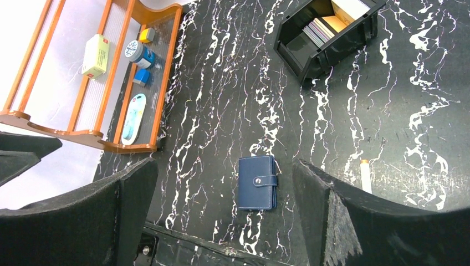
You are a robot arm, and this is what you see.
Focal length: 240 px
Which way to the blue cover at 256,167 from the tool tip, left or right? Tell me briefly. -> Easy: right.
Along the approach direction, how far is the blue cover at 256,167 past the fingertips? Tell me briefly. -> Around 17.6 cm forward.
